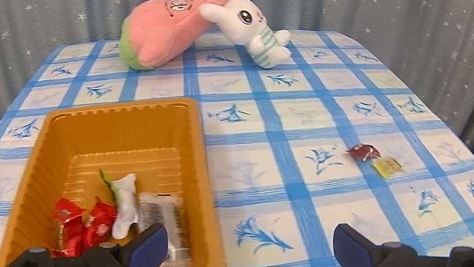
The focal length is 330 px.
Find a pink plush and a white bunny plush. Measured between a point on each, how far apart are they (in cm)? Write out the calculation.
Pink plush: at (164, 31), depth: about 55.9 cm
White bunny plush: at (256, 31), depth: about 58.9 cm
Difference across the image: about 16.9 cm
Depth difference = 58.9 - 55.9 = 3.0 cm
Distance = sqrt(difference across the image^2 + depth difference^2) = sqrt(16.9^2 + 3.0^2) = 17.2 cm
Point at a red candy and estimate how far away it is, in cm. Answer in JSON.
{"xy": [363, 152], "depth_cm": 45.3}
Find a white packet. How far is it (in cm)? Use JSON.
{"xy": [125, 196], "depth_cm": 34.0}
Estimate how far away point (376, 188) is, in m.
0.417
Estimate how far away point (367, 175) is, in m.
0.435
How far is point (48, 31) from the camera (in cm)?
73.1
